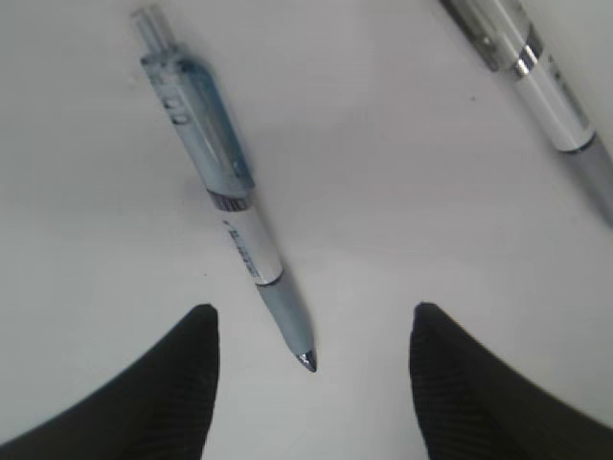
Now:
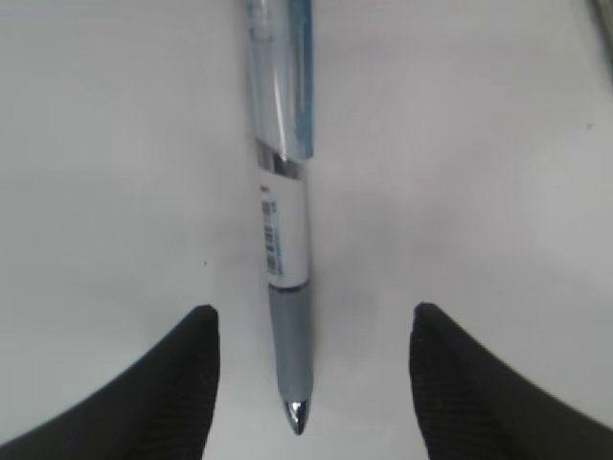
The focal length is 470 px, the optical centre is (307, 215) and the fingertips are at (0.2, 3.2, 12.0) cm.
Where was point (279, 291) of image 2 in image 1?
[263, 286]
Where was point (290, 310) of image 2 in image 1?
[277, 296]
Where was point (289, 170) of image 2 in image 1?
[239, 203]
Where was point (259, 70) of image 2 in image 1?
[189, 143]
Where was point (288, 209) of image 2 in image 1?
[249, 231]
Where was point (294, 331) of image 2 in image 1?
[285, 309]
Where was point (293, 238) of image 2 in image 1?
[260, 250]
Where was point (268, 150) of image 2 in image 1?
[218, 196]
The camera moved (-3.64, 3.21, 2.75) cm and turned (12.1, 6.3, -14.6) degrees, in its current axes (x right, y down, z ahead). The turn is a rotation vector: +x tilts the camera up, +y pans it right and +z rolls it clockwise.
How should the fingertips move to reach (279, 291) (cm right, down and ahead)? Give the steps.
Same point in image 1: (263, 286)
Lens distortion: small
With the camera's turn undone = (263, 286) rotated by (-12.1, -6.3, 14.6) degrees = (176, 372)
Disparity in x = 176 - 279 = -103 px
Pixels from centre = 176 - 307 = -131 px
Depth = (focal length × move right - pixels from centre × move ahead) / disparity = (470 × (-3.64) - (-131) × 2.75) / (-103) = (-1710.8 - (-360.25)) / (-103) = -1350.55 / (-103) = 13.1 cm
Right of the camera = (x - centre x) × depth / focal length = (279 - 307) × 13.1 / 470 = -0.8 cm
Down from the camera = (y - centre y) × depth / focal length = (291 - 215) × 13.1 / 470 = 2.1 cm
From the fingertips = (right, down, depth) - fingertips = (-0.8, 2.1, 13.1) - (0.2, 3.2, 12.0) = (-1.0, -1.1, 1.1) cm
Between the fingers? maybe
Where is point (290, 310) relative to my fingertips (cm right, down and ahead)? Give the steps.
Same point in image 1: (277, 296)
Lens distortion: small
With the camera's turn undone = (277, 296) rotated by (-12.1, -6.3, 14.6) degrees = (187, 387)
Disparity in x = 187 - 290 = -103 px
Pixels from centre = 187 - 307 = -120 px
Depth = (focal length × move right - pixels from centre × move ahead) / disparity = (470 × (-3.64) - (-120) × 2.75) / (-103) = (-1710.8 - (-330)) / (-103) = -1380.8 / (-103) = 13.4 cm
Right of the camera = (x - centre x) × depth / focal length = (290 - 307) × 13.4 / 470 = -0.5 cm
Down from the camera = (y - centre y) × depth / focal length = (310 - 215) × 13.4 / 470 = 2.7 cm
From the fingertips = (right, down, depth) - fingertips = (-0.5, 2.7, 13.4) - (0.2, 3.2, 12.0) = (-0.7, -0.5, 1.4) cm
Between the fingers? maybe
